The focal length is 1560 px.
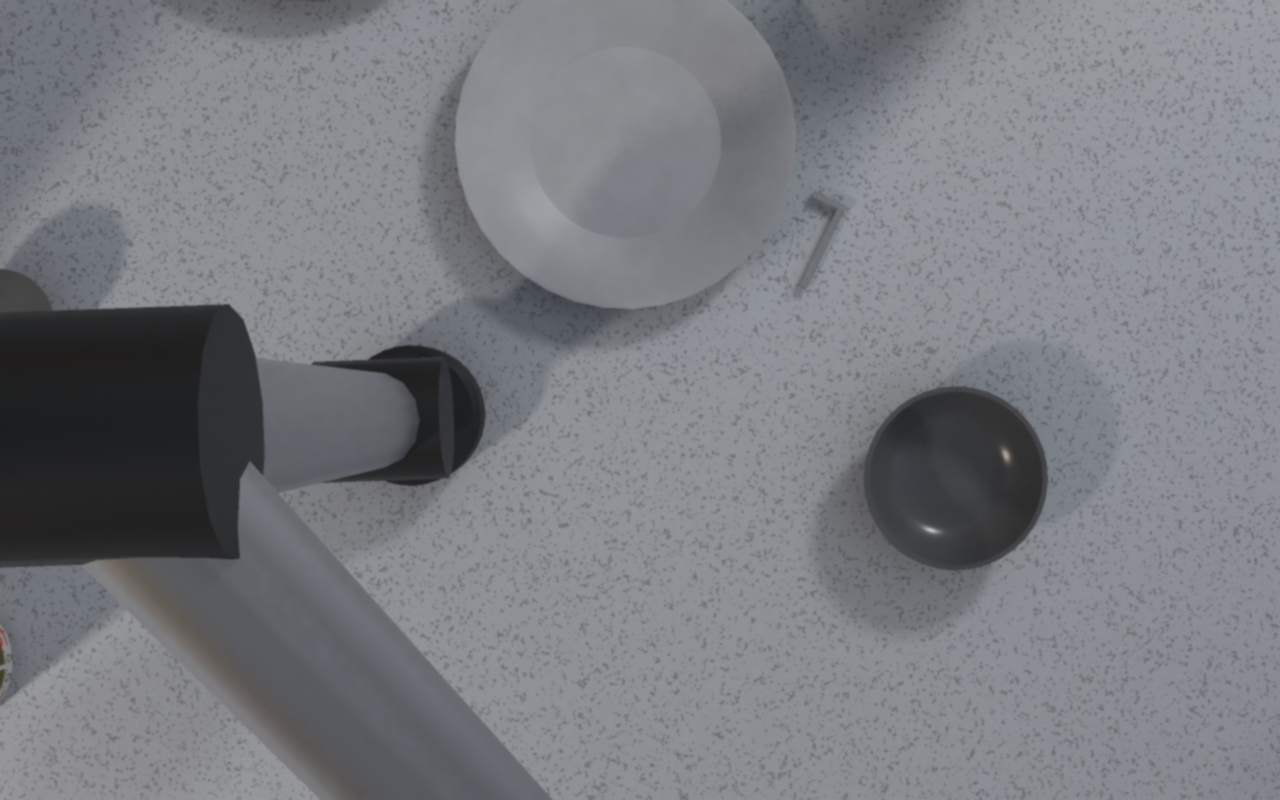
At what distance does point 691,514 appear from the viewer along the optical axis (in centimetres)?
92.4

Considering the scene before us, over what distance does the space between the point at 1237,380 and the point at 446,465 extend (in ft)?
1.55

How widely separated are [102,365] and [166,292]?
59.5 centimetres

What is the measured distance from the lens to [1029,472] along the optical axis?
906 millimetres

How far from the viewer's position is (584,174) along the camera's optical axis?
3.011 ft

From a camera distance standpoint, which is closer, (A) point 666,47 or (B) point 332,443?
(B) point 332,443

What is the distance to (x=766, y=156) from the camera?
90.7 centimetres

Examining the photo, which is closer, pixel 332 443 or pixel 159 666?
pixel 332 443

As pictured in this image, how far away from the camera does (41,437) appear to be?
347 millimetres

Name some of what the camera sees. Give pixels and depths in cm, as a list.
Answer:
- hex key (824, 237): 91.7 cm

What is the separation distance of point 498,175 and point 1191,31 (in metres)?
0.42

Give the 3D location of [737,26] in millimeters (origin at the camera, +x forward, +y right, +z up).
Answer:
(903, 56, 215)

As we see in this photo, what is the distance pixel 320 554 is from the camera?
1.318 feet

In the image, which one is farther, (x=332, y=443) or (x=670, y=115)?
(x=670, y=115)

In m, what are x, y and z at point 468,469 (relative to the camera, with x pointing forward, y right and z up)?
(0.924, -0.101, -0.041)

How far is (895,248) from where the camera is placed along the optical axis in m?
0.92

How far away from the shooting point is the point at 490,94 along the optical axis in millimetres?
907

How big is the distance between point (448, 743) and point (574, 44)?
57.5cm
